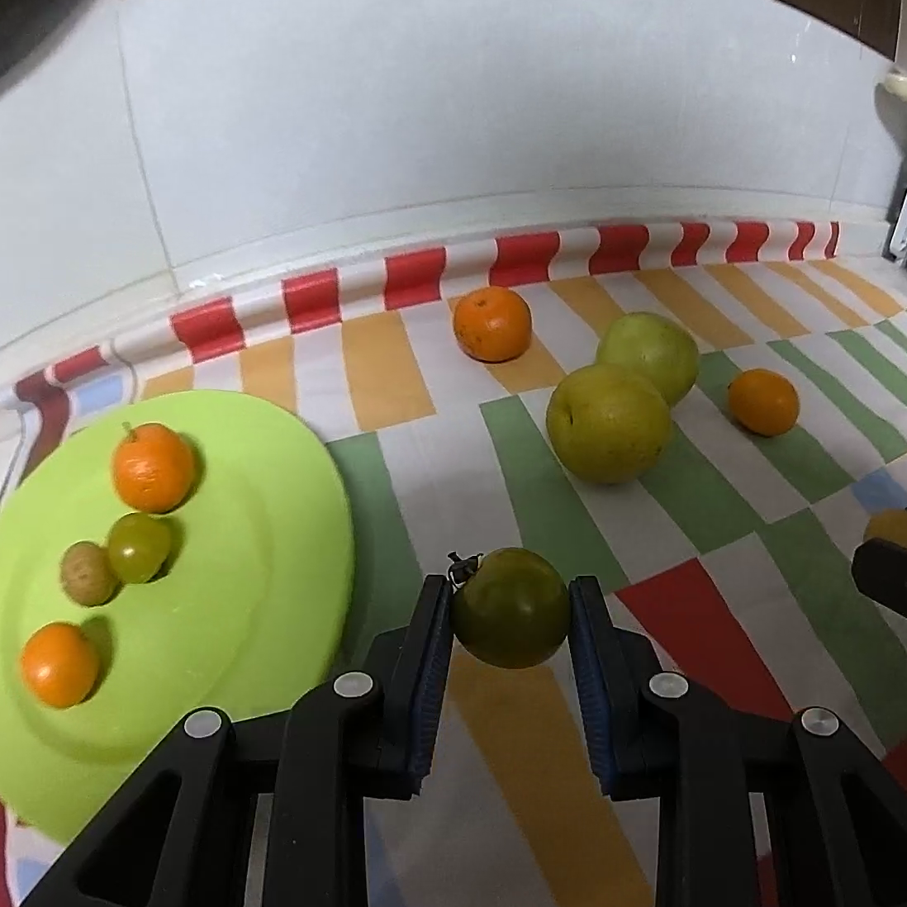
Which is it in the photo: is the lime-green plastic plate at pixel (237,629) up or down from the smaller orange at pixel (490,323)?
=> down
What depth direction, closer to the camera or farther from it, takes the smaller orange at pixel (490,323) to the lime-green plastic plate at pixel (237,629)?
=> closer
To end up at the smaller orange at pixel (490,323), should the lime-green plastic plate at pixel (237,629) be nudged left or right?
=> right
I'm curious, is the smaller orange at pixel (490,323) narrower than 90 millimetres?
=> yes
